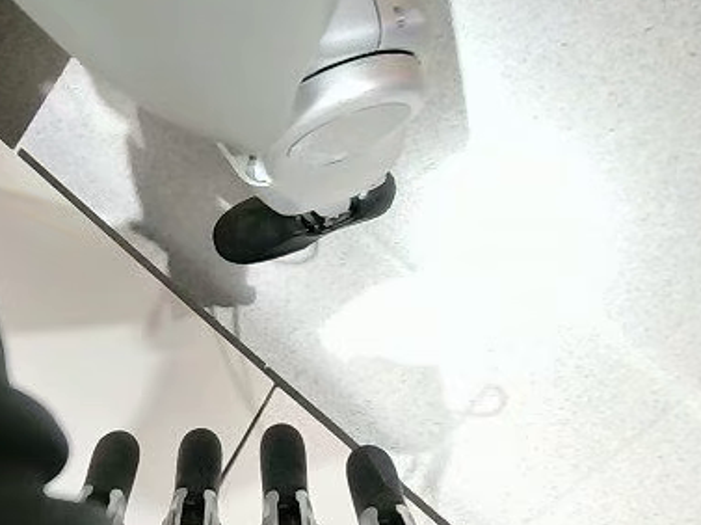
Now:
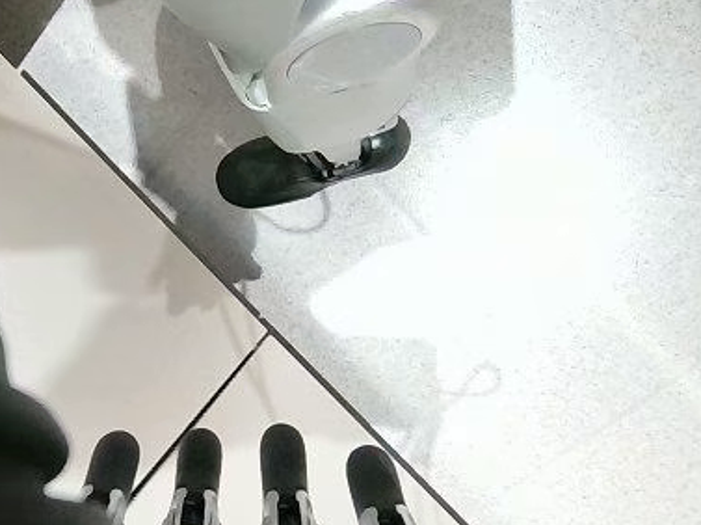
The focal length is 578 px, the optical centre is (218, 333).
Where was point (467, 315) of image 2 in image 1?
[469, 351]
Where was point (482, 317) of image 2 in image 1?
[483, 352]
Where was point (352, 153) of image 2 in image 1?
[342, 207]
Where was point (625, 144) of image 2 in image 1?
[603, 178]
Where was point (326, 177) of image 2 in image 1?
[318, 230]
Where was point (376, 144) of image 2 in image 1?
[364, 196]
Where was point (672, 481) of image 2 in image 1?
[690, 502]
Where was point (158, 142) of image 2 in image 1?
[156, 206]
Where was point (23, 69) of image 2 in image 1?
[20, 148]
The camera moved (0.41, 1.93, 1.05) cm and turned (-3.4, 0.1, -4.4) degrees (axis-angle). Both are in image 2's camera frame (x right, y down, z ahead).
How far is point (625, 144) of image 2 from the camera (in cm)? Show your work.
Match in image 1: (603, 178)
Lens distortion: too large to triangulate
Estimated depth: about 49.2 cm
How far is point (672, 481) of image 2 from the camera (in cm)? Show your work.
Match in image 1: (690, 502)
Lens distortion: too large to triangulate
Estimated depth: about 54.6 cm
